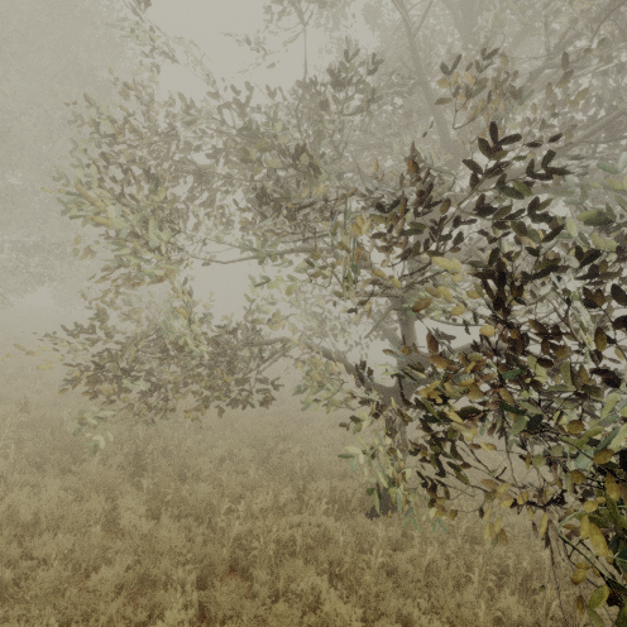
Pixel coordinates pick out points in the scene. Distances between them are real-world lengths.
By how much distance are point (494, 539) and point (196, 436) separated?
30.9 feet

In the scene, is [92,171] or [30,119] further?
[30,119]

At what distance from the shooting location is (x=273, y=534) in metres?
6.38

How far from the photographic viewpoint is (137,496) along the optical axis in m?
7.18

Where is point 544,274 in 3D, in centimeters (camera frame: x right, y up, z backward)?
(180, 30, -305)

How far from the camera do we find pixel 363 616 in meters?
5.45

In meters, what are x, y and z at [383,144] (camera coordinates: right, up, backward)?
(1.58, 3.75, -8.74)

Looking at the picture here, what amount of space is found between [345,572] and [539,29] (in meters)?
8.88

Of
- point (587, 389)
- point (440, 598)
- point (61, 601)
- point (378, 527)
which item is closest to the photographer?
point (587, 389)

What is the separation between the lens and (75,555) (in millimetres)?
5699

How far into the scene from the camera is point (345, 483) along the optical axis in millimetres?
8760

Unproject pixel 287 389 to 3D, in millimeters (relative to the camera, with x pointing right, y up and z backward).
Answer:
(-1073, -3310, -17953)

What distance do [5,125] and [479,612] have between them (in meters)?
17.3

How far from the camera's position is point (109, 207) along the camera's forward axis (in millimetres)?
4380

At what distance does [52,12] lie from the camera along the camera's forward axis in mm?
11843

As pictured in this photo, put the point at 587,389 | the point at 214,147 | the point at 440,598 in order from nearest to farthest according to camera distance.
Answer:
the point at 587,389 < the point at 440,598 < the point at 214,147

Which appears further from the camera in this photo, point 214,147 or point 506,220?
point 214,147

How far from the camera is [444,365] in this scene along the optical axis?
131 inches

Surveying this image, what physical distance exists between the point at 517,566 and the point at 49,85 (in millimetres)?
18077

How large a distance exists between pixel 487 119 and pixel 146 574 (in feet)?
23.4

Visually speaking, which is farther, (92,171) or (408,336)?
(408,336)

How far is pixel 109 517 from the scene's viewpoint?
6.81 m

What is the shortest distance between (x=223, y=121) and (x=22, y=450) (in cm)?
693
